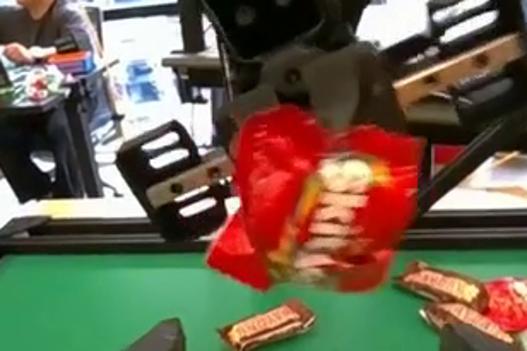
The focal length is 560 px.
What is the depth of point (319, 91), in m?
0.218
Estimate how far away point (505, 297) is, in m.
0.531
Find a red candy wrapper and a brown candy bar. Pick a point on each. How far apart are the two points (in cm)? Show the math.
Red candy wrapper: pixel (519, 298), depth ≈ 52.8 cm
Brown candy bar: pixel (286, 322), depth ≈ 52.7 cm
Offset across the image ≈ 22.4 cm
Depth offset = 52.8 − 52.7 = 0.1 cm
Distance = √(offset across the image² + depth offset²) = √(22.4² + 0.1²) = 22.4 cm
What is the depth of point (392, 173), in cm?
15.9
